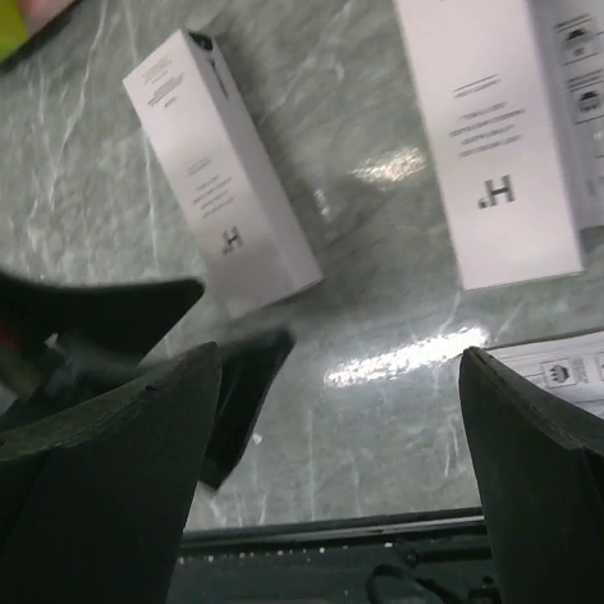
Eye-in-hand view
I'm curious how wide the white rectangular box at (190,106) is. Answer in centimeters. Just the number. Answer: 6.3
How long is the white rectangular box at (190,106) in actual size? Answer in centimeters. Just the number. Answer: 16.4
